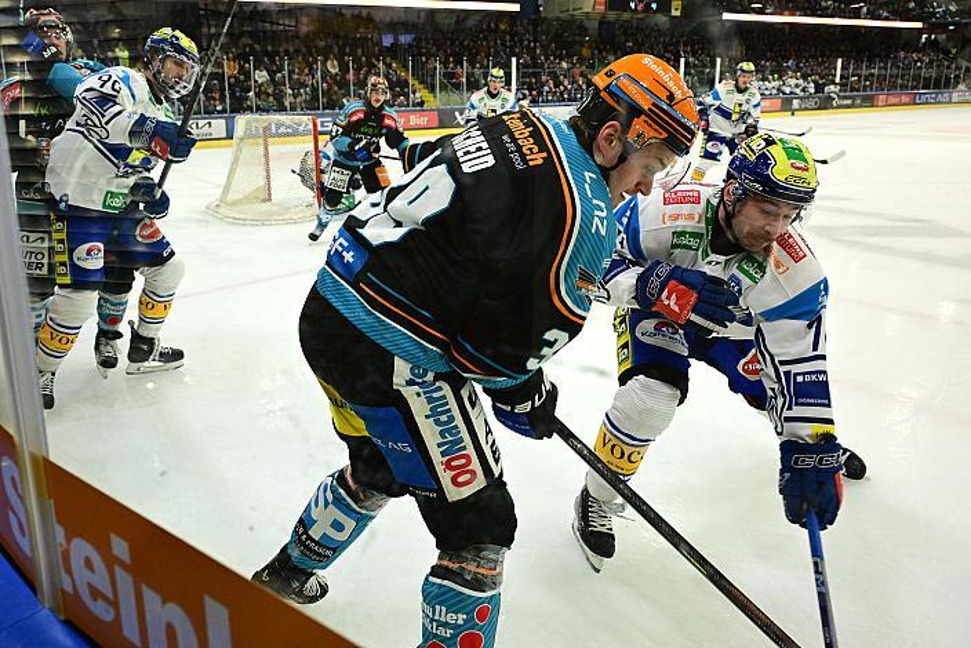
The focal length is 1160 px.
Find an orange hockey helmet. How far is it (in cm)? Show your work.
Location: (643, 104)
Endpoints: (593, 83), (697, 126)
Apparent size = sqrt((697 - 593)^2 + (126 - 83)^2) = 113 px
Actual size: about 26.6 cm
Depth = focal length * actual size / apparent size = 1160 * 26.6 / 113 = 273.1 cm
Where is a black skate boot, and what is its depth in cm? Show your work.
Location: (595, 527)
Endpoints: (585, 487), (599, 572)
Apparent size = sqrt((599 - 585)^2 + (572 - 487)^2) = 86 px
Actual size: about 27.9 cm
Depth = focal length * actual size / apparent size = 1160 * 27.9 / 86 = 376.3 cm
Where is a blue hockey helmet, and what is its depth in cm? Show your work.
Location: (774, 170)
Endpoints: (731, 159), (818, 181)
Apparent size = sqrt((818 - 731)^2 + (181 - 159)^2) = 90 px
Actual size: about 26.0 cm
Depth = focal length * actual size / apparent size = 1160 * 26.0 / 90 = 335.1 cm
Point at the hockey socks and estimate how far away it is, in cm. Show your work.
Location: (331, 521)
Endpoints: (295, 564), (362, 488)
Apparent size = sqrt((362 - 295)^2 + (564 - 488)^2) = 101 px
Actual size: about 28.0 cm
Depth = focal length * actual size / apparent size = 1160 * 28.0 / 101 = 321.6 cm
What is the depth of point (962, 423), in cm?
464.2
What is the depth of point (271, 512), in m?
3.776
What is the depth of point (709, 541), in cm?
383.4
